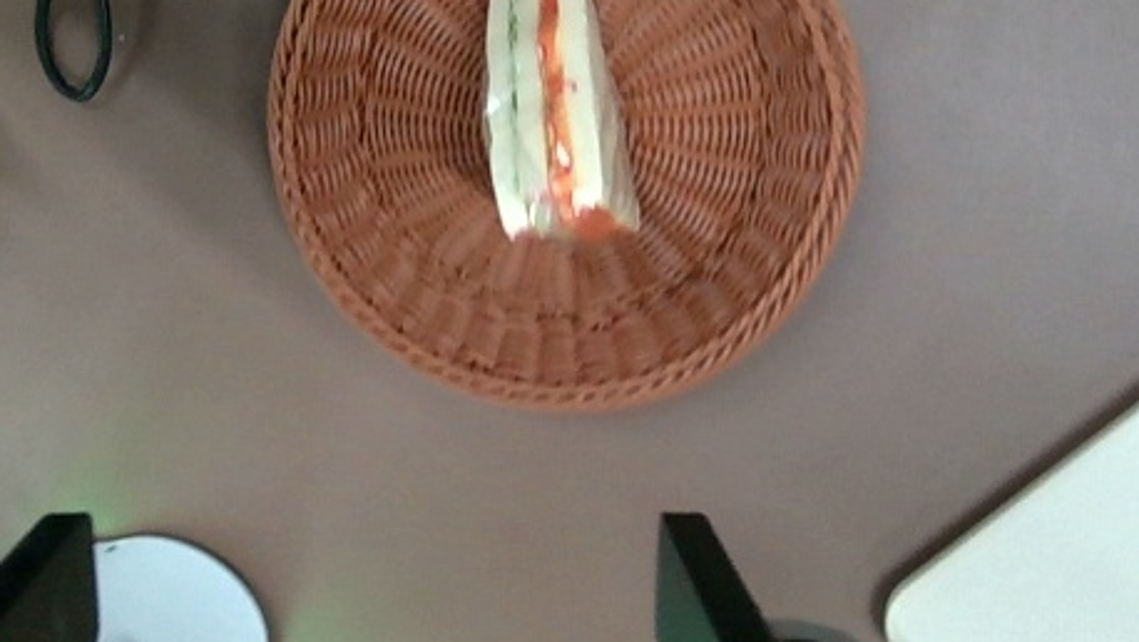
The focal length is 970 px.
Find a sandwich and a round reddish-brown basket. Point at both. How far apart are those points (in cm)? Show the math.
Sandwich: at (553, 108), depth ≈ 43.0 cm
Round reddish-brown basket: at (747, 93), depth ≈ 49.9 cm
Gap in the image plane ≈ 10.7 cm
Depth gap = 49.9 - 43.0 = 6.9 cm
Distance = √(gap in the image plane² + depth gap²) = √(10.7² + 6.9²) = 12.7 cm
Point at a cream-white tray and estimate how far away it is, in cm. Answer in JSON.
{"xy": [1120, 566], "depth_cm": 54.1}
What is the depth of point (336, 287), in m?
0.517
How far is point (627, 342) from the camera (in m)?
0.522
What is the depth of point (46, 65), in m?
0.567
